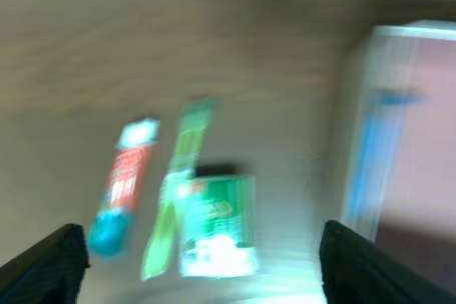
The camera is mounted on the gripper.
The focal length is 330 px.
To line the gripper up with the green Dettol soap packet at (x=217, y=254), it needs to move 2.2 centimetres to the right.
The forward offset of the green Dettol soap packet at (x=217, y=254) from the gripper's fingertips along the tool axis is 13.9 centimetres.
Per the wrist feed, pointing the jaws at the green Dettol soap packet at (x=217, y=254) needs a move down.
